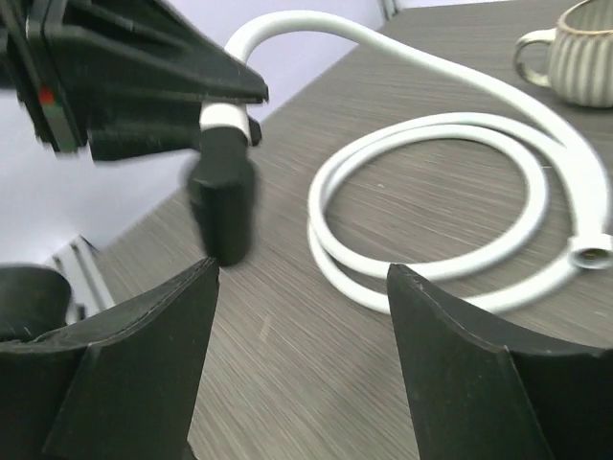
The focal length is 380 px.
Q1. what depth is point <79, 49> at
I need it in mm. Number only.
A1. 133

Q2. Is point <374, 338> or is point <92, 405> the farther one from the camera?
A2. point <374, 338>

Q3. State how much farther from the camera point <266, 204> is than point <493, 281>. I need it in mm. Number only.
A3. 178

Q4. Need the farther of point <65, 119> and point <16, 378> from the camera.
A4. point <65, 119>

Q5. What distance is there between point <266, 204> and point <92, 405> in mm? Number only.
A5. 390

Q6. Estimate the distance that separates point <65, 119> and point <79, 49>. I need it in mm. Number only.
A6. 36

